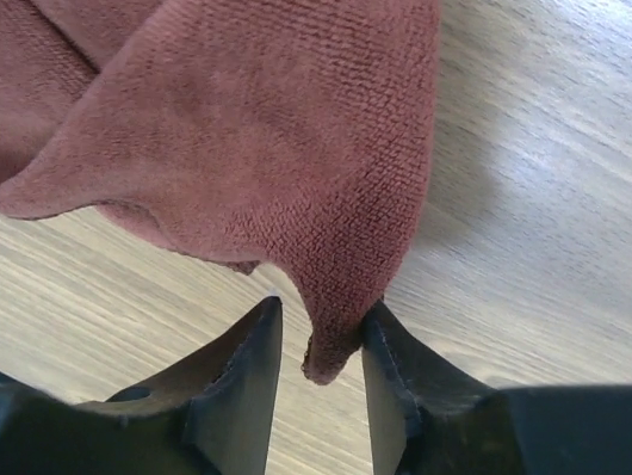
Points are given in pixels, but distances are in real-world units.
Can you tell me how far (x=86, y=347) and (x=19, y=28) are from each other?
0.170m

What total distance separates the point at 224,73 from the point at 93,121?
0.133ft

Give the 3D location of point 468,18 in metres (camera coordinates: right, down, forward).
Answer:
(0.038, -0.055, 0.118)

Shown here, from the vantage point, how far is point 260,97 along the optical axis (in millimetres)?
122

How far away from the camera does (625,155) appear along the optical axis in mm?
124

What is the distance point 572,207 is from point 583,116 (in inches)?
1.09

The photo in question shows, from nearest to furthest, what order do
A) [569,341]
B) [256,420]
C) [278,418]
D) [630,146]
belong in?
[256,420], [630,146], [569,341], [278,418]

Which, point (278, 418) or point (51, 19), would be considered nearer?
point (51, 19)

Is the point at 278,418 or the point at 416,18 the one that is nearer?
the point at 416,18

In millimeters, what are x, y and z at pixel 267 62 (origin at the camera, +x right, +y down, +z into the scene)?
(-12, -42, 115)

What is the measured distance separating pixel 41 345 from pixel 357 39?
0.809 feet

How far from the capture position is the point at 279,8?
0.352 ft

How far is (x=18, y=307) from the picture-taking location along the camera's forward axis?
0.248 metres

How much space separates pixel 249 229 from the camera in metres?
0.139

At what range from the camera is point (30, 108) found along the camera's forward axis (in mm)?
145

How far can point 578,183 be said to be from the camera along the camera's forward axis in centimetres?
13.2

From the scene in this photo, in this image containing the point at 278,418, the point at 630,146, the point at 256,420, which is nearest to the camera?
the point at 256,420

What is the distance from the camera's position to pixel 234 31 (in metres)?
0.112

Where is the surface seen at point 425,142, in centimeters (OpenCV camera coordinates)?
(2.8, -2.4, 11.9)

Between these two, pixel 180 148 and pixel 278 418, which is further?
pixel 278 418

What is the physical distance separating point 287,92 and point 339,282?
5.3cm

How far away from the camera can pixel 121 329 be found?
0.234 meters

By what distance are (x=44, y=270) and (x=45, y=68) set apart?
11.9 cm
